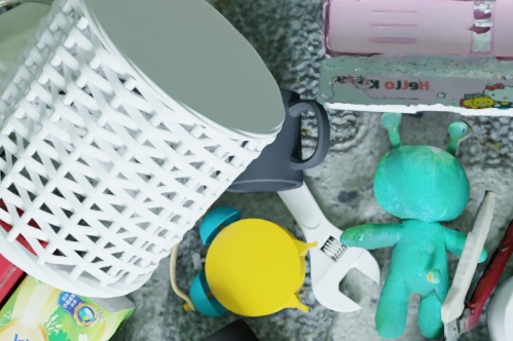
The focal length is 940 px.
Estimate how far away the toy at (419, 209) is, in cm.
80.0
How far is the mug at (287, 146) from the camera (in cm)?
79.3
